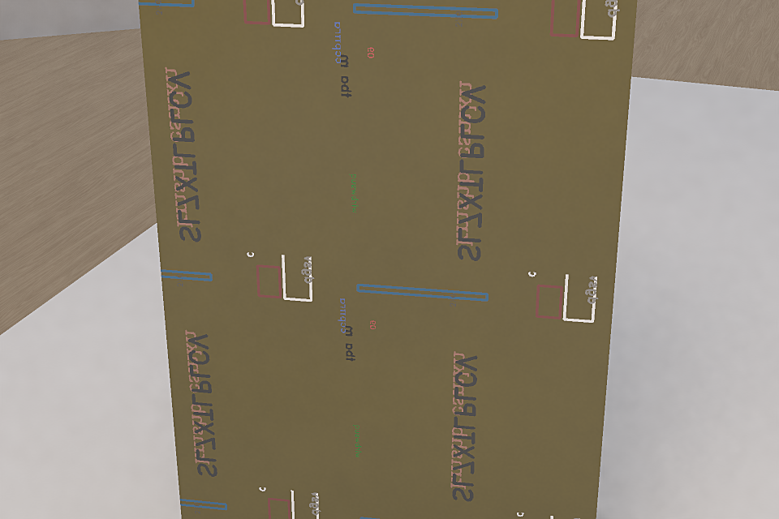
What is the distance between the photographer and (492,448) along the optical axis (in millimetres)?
277

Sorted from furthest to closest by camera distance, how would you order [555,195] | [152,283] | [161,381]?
[152,283], [161,381], [555,195]

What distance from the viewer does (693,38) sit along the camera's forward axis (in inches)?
124.99

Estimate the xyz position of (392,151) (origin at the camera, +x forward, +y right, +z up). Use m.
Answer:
(0.253, 0.001, 0.022)

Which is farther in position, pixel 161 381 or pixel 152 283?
pixel 152 283

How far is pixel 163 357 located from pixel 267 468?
155 mm

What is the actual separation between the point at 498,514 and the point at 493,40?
0.353 ft

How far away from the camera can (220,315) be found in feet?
0.902

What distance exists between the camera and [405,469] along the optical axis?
0.930 ft

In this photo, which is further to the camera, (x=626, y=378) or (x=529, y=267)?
(x=626, y=378)

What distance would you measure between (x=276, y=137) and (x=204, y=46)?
2.3cm

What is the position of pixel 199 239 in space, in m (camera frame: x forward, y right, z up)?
(0.268, -0.040, 0.004)

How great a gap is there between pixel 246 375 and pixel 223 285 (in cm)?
2.2

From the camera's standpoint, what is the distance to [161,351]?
439 millimetres

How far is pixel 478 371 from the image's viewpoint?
0.270m

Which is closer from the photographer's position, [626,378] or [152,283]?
[626,378]

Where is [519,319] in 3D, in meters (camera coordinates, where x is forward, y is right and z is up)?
(0.263, 0.027, -0.013)

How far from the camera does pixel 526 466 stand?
278 mm

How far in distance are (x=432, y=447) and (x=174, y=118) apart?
9.0 centimetres

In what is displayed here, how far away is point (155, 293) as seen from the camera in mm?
481

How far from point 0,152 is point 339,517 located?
225.8 centimetres

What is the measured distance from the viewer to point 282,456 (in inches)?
11.32

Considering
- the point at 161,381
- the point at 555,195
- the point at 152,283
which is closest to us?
the point at 555,195
